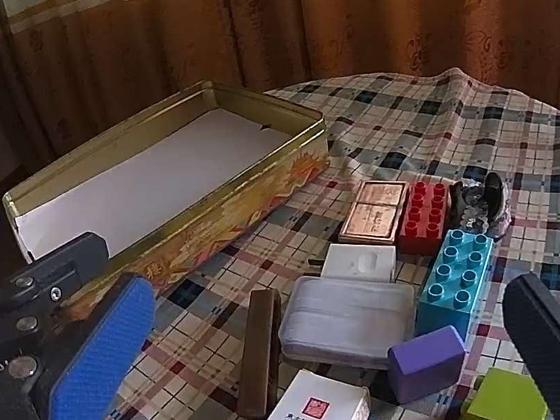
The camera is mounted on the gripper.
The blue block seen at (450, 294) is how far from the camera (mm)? Approximately 224 millimeters.
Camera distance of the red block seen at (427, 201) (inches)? Approximately 12.8 inches.
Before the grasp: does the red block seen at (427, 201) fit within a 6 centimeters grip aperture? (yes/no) Yes.
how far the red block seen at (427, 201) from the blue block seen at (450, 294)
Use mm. Approximately 109 millimeters.
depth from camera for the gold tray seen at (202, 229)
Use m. Approximately 0.302 meters.
